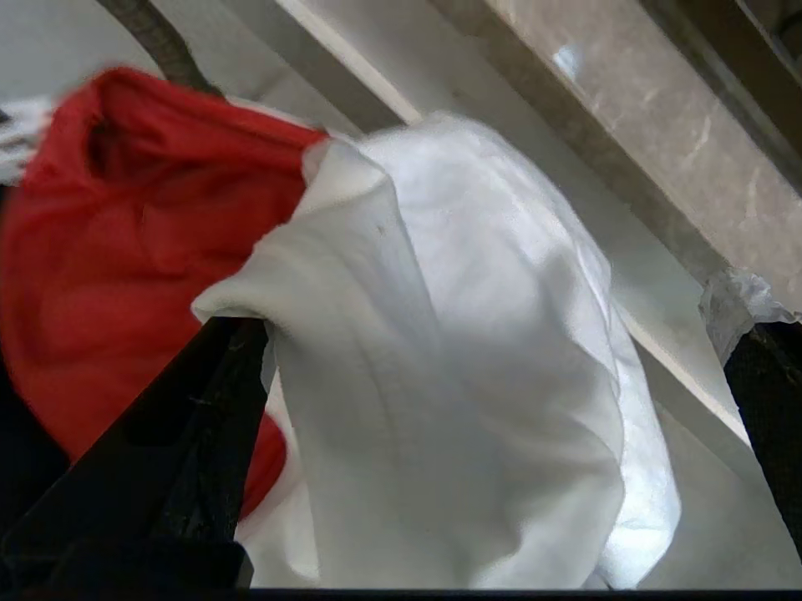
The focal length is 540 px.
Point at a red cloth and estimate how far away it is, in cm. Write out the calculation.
Pixel: (127, 251)
Opposite edges: (8, 366), (223, 102)
Size in the image = sqrt((223 - 8)**2 + (366 - 102)**2) = 340 px
Physical size ~ 11.7 cm
Distance from the camera = focal length * physical size / size in the image = 540 * 11.7 / 340 = 18.6 cm
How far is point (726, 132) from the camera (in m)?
0.378
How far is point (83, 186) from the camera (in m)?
0.188
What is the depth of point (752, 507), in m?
0.743
